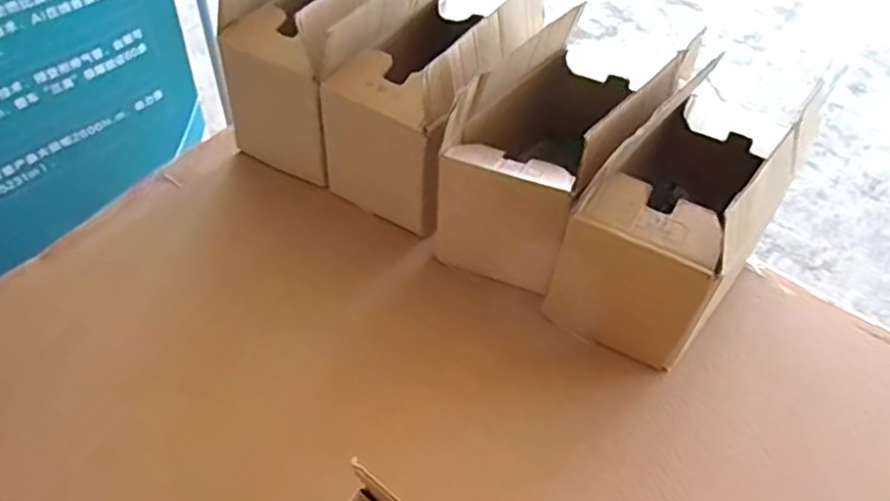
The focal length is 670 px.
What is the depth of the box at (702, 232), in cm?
65.2
